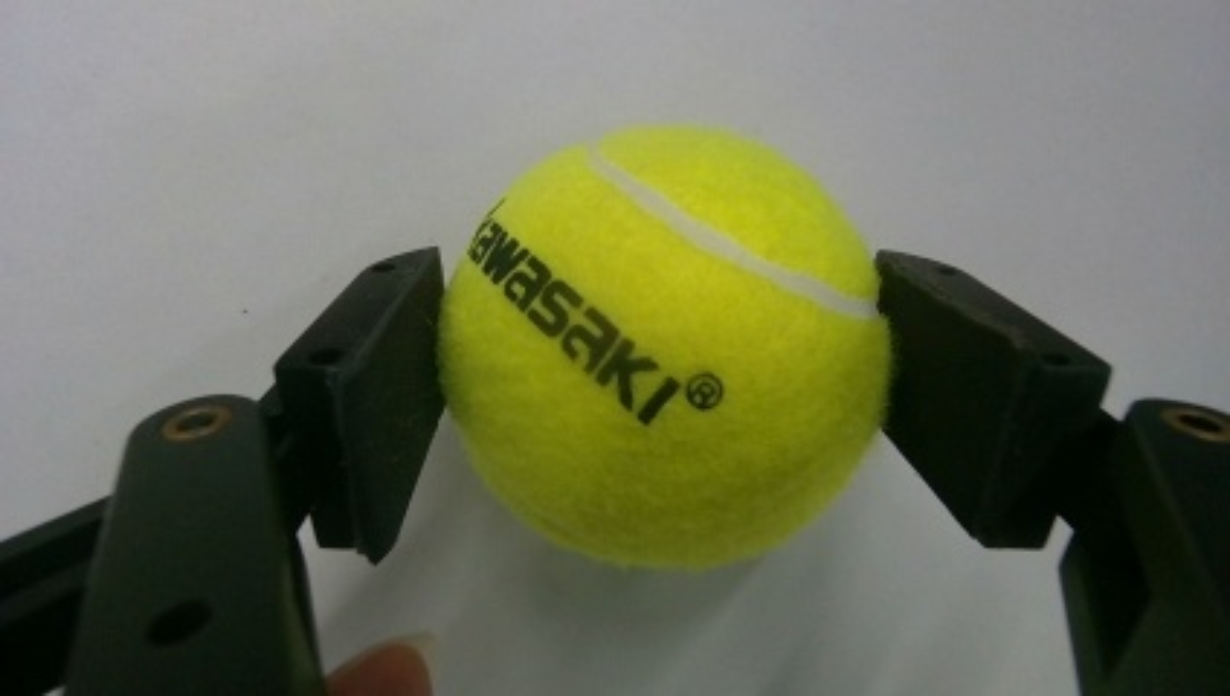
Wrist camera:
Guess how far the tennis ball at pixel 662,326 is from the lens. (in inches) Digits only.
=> 3.1
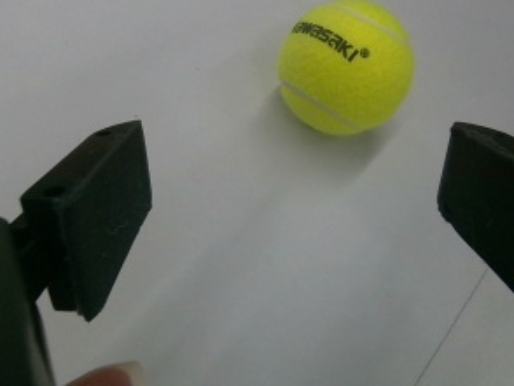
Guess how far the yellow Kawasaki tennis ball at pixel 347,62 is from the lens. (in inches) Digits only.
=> 6.5
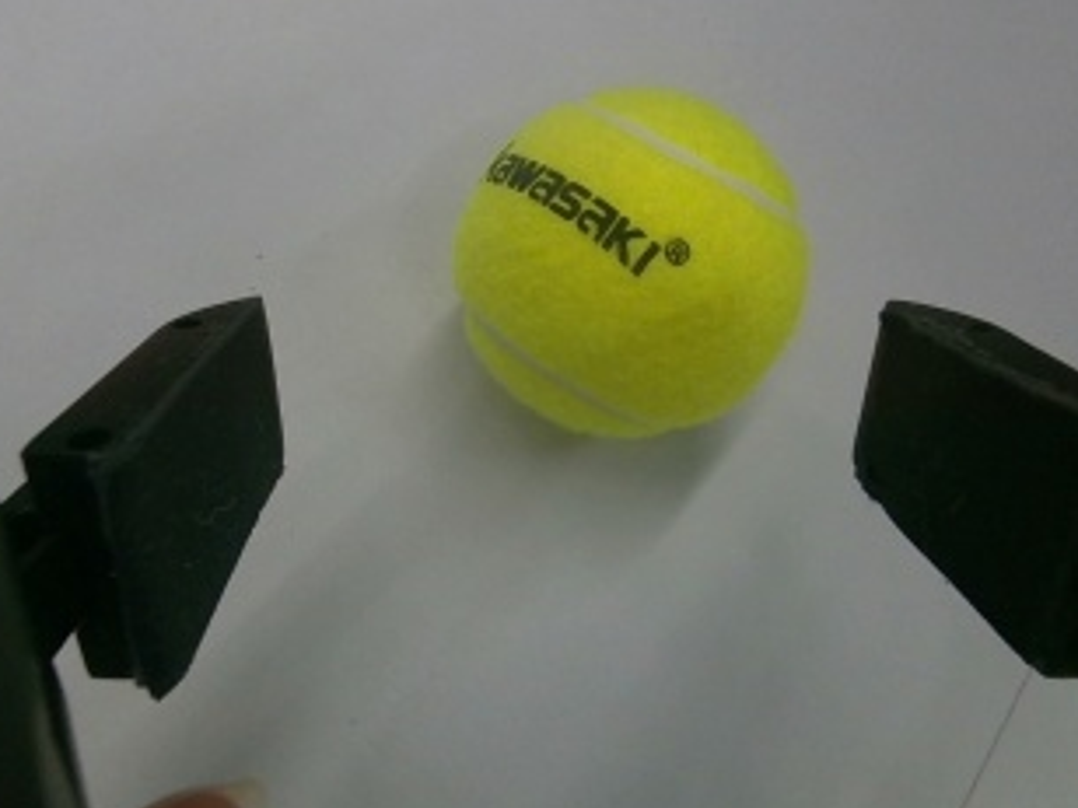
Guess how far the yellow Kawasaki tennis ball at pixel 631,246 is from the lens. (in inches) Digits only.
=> 4.7
